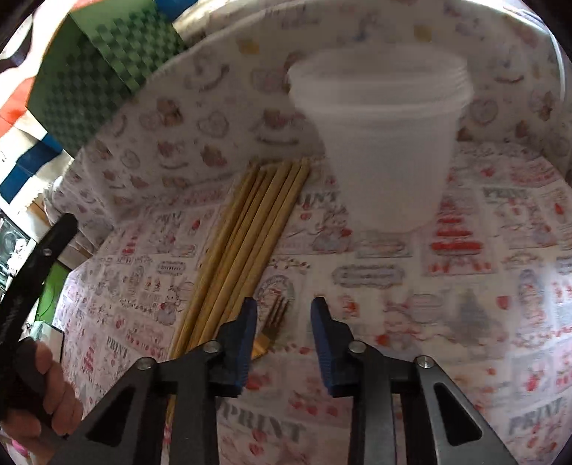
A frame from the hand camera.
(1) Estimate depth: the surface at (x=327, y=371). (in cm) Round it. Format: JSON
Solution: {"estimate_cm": 7}
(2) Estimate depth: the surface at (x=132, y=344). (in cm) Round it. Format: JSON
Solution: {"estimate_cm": 16}
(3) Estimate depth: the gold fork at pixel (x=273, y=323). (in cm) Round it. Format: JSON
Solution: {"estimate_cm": 13}
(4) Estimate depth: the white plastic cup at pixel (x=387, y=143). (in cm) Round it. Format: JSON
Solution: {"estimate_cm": 8}
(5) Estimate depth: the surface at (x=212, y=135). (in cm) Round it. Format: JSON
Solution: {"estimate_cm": 21}
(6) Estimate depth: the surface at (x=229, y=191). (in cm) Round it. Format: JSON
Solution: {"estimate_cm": 23}
